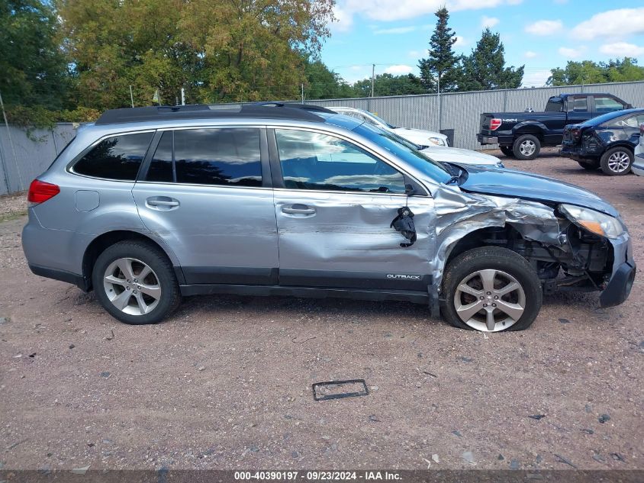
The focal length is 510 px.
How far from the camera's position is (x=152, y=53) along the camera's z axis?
82.4 feet

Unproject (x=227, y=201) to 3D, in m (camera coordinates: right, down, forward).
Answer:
(-0.77, -0.33, 4.15)

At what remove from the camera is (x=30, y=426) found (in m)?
3.18

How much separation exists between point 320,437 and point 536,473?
1174mm

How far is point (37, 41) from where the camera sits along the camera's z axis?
16.7 m

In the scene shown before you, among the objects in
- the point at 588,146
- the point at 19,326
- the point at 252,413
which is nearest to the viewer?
the point at 252,413

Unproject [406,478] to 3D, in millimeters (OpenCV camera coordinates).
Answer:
(435, 1220, 2631)

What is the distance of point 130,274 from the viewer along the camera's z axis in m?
4.44

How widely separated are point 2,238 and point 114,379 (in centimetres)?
611

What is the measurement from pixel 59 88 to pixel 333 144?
19.3 meters

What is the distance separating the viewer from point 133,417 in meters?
3.23

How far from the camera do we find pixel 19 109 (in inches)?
594

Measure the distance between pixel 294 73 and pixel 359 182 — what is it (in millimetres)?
23003

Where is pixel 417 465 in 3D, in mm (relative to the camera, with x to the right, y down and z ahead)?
(511, 1197, 2721)

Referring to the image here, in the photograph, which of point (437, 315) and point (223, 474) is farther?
point (437, 315)

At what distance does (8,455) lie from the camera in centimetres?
291

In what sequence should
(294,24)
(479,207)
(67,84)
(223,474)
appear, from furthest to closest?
1. (294,24)
2. (67,84)
3. (479,207)
4. (223,474)

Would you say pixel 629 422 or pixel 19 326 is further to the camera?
pixel 19 326

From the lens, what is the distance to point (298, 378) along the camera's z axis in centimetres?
361

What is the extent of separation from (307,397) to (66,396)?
1666 mm

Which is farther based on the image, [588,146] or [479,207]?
[588,146]

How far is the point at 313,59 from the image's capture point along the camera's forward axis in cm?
2723

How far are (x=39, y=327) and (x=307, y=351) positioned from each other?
255cm
